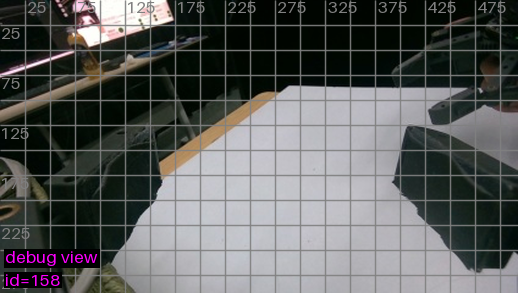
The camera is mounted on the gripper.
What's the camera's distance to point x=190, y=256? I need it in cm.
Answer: Around 29.6 centimeters
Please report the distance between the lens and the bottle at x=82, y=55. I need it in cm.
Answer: Around 111.1 centimeters
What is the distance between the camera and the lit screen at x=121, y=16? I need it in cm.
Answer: Around 154.5 centimeters
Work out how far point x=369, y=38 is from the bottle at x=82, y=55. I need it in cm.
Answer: Around 113.8 centimeters
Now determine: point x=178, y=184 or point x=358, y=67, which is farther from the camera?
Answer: Point x=358, y=67
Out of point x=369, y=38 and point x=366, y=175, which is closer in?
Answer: Point x=366, y=175
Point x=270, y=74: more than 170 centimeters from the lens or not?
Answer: No
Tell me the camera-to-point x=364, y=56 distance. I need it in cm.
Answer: Around 90.6 centimeters
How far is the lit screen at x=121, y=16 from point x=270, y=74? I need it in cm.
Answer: Around 98.2 centimeters
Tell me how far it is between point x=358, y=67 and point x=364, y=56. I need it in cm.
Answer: Around 4.6 centimeters
